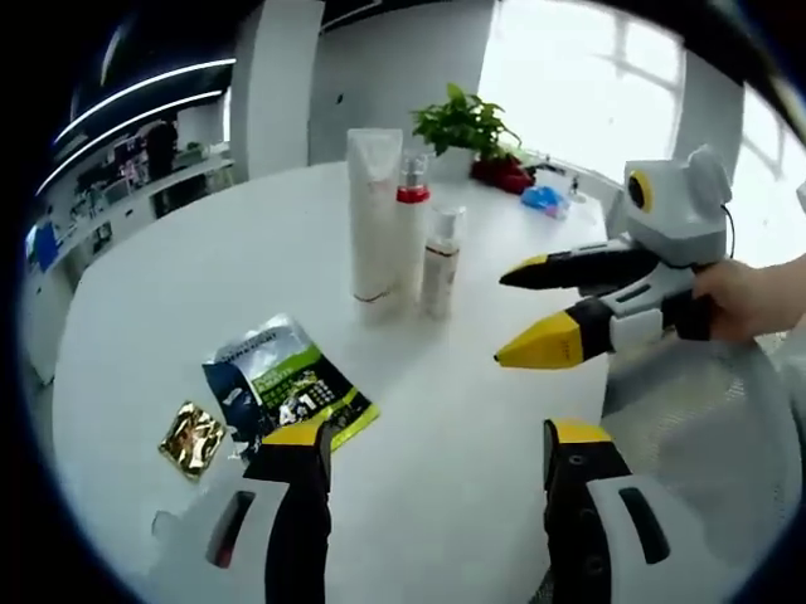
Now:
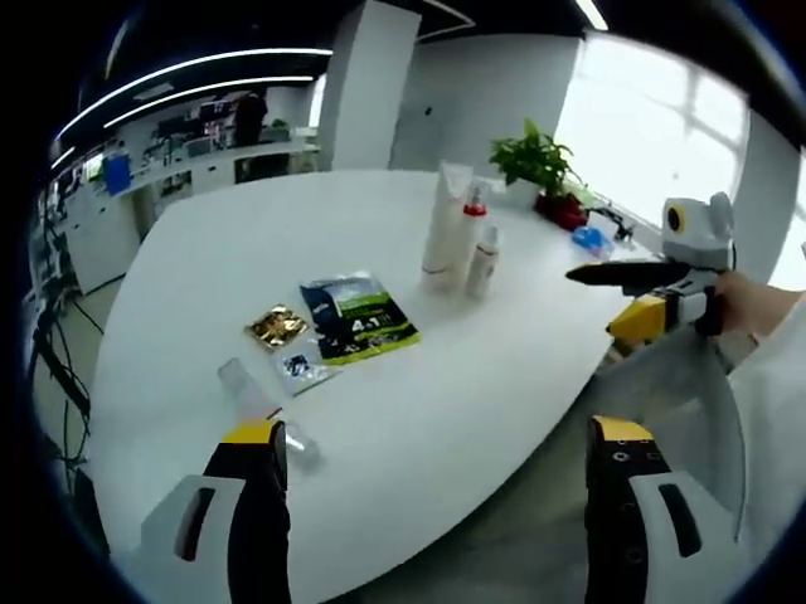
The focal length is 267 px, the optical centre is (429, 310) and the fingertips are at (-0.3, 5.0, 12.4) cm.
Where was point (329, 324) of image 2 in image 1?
[248, 422]
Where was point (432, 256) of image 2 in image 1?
[363, 276]
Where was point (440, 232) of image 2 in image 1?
[367, 238]
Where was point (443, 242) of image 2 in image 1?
[376, 251]
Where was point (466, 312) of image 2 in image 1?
[428, 342]
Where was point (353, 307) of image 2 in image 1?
[273, 384]
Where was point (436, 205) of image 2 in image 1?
[352, 198]
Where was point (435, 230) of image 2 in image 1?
[358, 238]
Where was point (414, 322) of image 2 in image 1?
[362, 388]
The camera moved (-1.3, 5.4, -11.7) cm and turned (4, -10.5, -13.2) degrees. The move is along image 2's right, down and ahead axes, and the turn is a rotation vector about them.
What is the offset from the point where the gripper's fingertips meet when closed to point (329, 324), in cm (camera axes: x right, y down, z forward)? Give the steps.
In image 1: (248, 422)
Lens distortion: too large to triangulate
Depth ≈ 30.3 cm
Right of the camera ≈ -11.9 cm
Down from the camera ≈ 1.7 cm
Offset = (right, down, depth) - fingertips = (-11.9, 1.7, 30.3) - (-0.3, 5.0, 12.4) = (-11.6, -3.3, 17.9) cm
Is that point where the fingertips would close? no
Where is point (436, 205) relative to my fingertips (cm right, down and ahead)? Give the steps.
In image 1: (352, 198)
Lens distortion: small
Without the rotation = (352, 198) rotated by (-4, 10.5, 13.2) degrees = (428, 214)
Parallax in y = 214 - 205 = 9 px, too small to triangulate
Depth ≈ 31.8 cm
Right of the camera ≈ 0.9 cm
Down from the camera ≈ -13.1 cm
Offset = (right, down, depth) - fingertips = (0.9, -13.1, 31.8) - (-0.3, 5.0, 12.4) = (1.2, -18.1, 19.4) cm
Is that point where the fingertips would close? no
